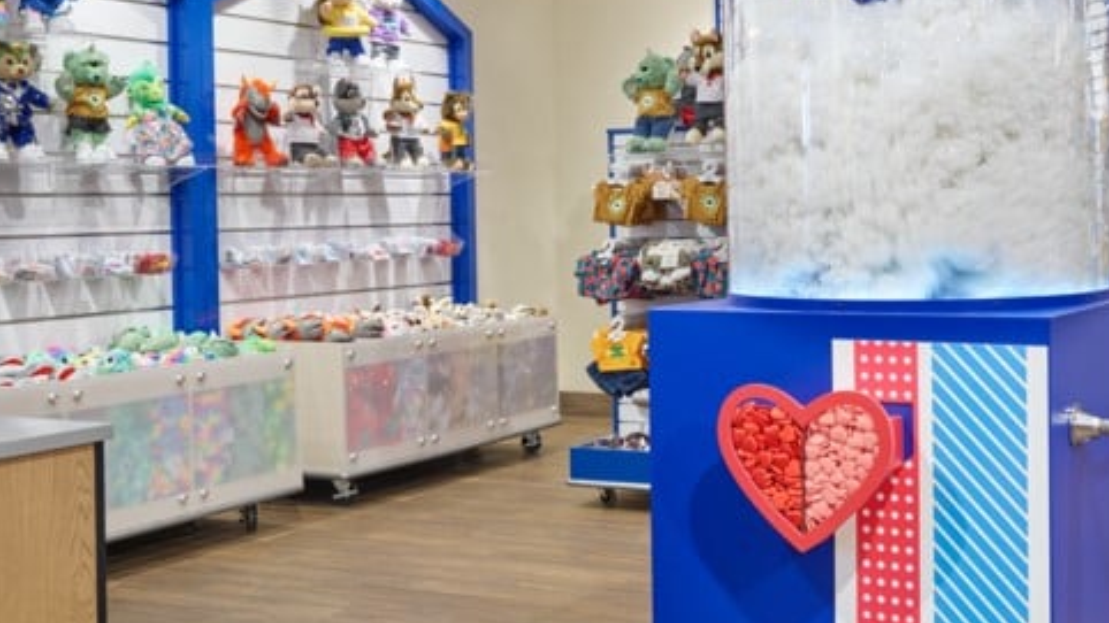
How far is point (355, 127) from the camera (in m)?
7.262
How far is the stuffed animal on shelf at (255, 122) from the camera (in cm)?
675.4
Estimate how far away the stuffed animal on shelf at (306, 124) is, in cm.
692.6
